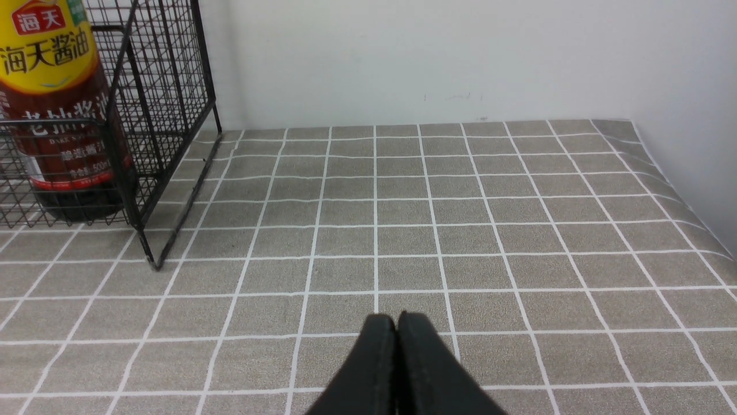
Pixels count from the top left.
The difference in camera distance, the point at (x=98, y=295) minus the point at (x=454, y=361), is 10.5 inches.
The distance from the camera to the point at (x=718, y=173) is 24.0 inches.
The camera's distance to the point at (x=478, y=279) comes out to 14.5 inches.
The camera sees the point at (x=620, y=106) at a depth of 22.3 inches.
